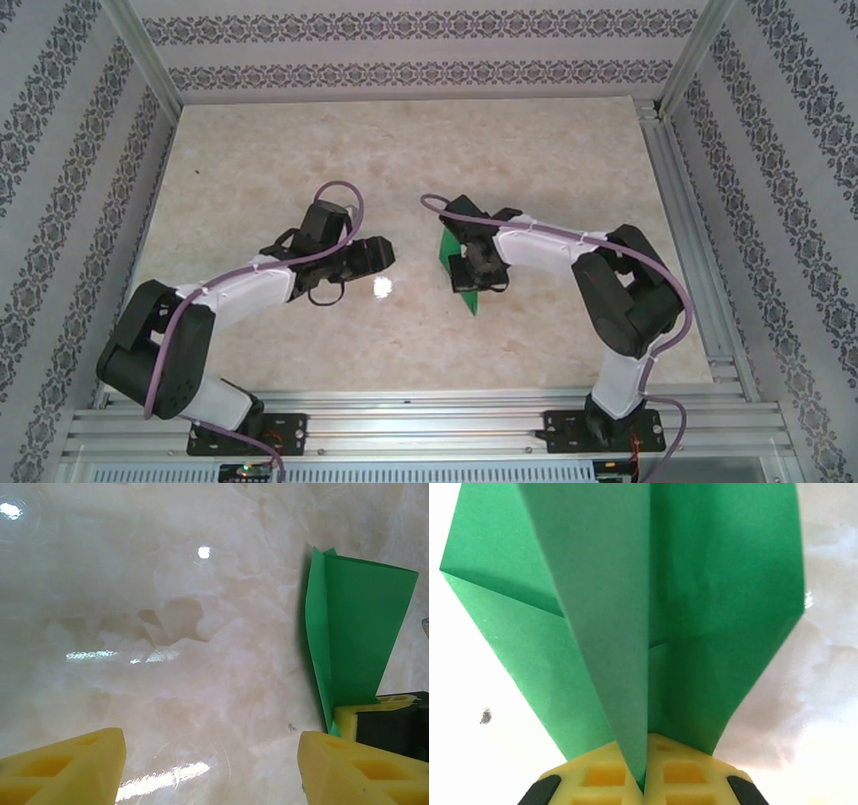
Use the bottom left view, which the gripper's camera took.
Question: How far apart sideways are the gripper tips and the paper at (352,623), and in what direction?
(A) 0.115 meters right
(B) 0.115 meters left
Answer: (A) 0.115 meters right

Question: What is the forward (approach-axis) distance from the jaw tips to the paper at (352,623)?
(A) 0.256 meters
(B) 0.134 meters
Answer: (B) 0.134 meters

